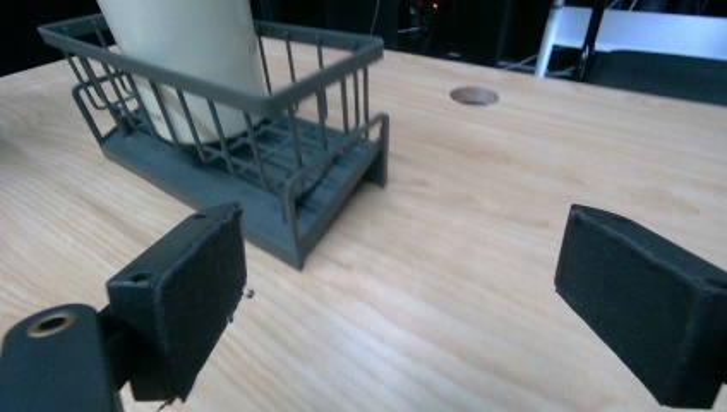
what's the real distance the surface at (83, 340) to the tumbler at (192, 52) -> Approx. 191 mm
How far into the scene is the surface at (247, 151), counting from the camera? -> Approx. 262 mm
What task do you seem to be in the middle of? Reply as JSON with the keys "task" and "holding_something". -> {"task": "seems to be putting a cream container into a wire rack or taking it out", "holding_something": false}
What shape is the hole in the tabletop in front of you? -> Round
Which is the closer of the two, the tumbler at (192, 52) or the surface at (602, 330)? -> The surface at (602, 330)
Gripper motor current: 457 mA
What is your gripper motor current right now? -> My gripper motor current is 457 mA.
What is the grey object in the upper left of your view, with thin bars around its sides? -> A wire rack or caddy
